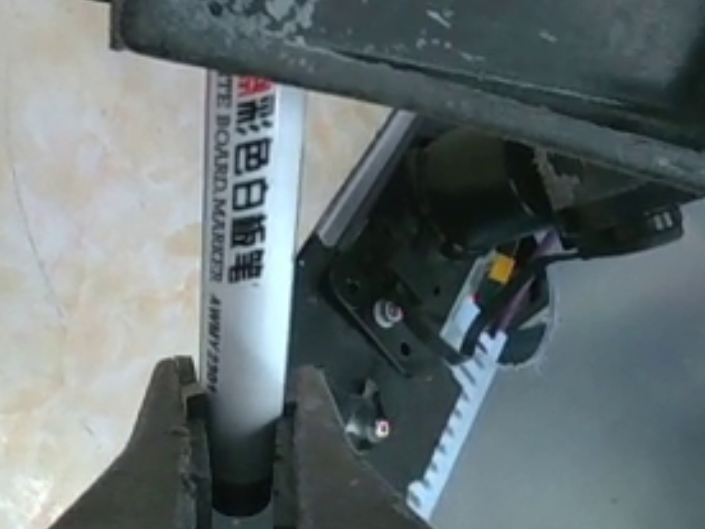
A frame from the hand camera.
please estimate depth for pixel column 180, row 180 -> The depth is 40.9 cm.
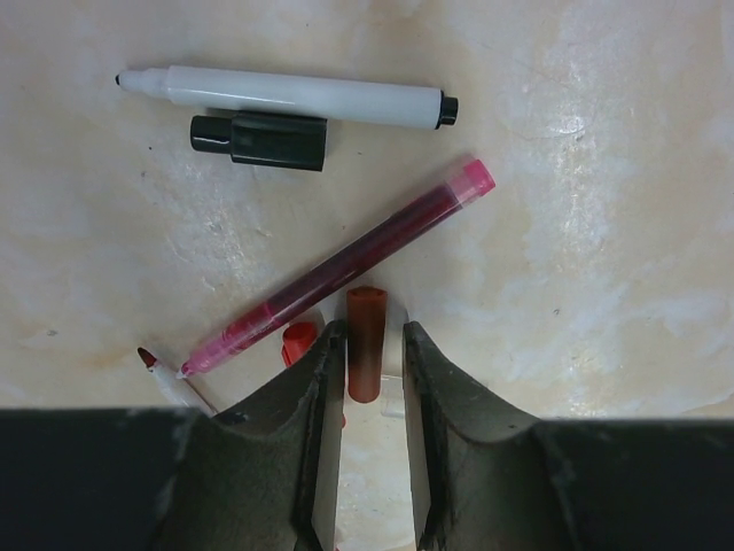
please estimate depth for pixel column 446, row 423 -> The depth is 7.0 cm.
